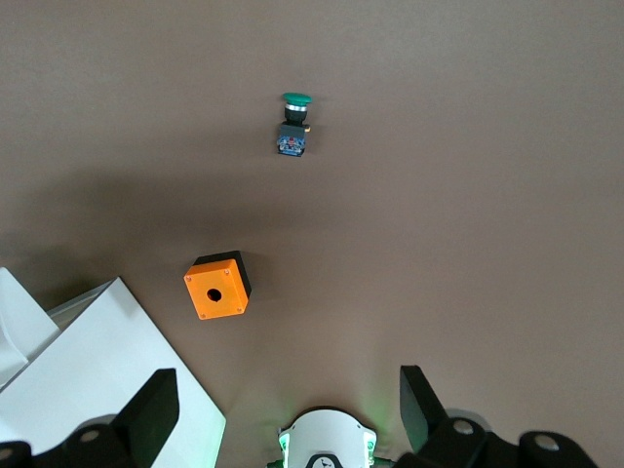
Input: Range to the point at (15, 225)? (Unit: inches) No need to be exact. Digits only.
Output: 23
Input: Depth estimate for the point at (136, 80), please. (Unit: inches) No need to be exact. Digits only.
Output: 20
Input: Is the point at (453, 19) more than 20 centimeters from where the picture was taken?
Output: yep
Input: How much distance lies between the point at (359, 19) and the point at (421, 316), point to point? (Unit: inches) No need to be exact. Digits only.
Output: 18
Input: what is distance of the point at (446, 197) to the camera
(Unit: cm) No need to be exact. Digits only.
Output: 55
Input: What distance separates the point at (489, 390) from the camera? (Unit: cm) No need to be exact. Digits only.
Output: 69
